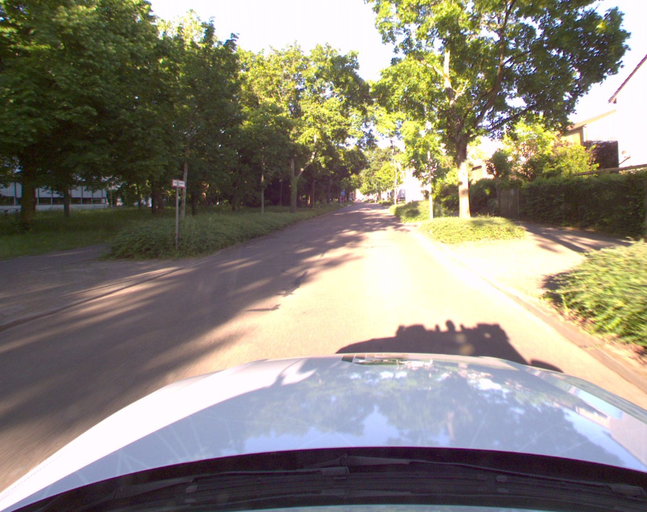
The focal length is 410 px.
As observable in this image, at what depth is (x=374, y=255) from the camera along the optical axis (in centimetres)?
1122

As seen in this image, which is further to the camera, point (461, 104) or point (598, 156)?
point (598, 156)

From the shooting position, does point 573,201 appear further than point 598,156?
No

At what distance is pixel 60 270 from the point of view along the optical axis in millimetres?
10768

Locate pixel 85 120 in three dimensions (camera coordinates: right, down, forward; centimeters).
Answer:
(-841, -484, 1522)

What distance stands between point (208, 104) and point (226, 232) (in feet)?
17.5

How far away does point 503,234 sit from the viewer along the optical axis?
1247 cm

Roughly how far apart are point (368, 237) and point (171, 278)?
874cm

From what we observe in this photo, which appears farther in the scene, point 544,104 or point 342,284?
point 544,104

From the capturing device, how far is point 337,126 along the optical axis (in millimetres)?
31185

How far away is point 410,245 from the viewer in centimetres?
1337

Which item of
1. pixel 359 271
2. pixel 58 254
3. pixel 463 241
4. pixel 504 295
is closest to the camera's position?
pixel 504 295

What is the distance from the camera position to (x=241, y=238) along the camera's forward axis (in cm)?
1602

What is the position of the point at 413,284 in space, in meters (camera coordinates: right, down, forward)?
(1.67, 0.50, 7.46)

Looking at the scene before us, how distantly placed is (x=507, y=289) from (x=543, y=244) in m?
5.56

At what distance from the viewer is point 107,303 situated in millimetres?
7376

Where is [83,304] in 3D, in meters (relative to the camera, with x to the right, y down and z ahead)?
(-4.01, 0.75, 7.67)

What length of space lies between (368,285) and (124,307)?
4.00 m

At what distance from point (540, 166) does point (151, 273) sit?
21.7 metres

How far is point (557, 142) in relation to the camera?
83.6 feet

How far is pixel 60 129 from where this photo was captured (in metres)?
18.1

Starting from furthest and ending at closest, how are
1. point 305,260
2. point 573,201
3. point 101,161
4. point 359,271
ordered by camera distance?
1. point 101,161
2. point 573,201
3. point 305,260
4. point 359,271

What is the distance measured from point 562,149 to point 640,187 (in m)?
14.0
